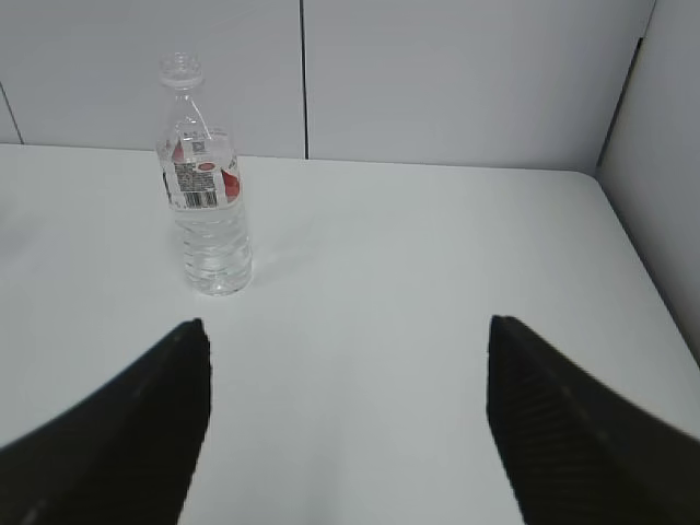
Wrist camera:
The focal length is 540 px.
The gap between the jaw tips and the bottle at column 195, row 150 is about 352 millimetres.
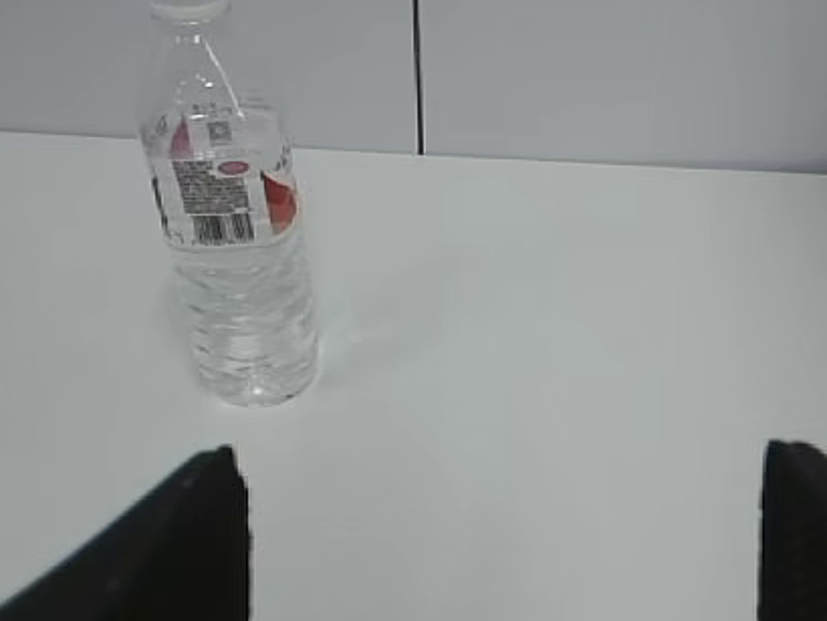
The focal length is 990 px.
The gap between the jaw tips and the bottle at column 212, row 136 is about 350 millimetres.
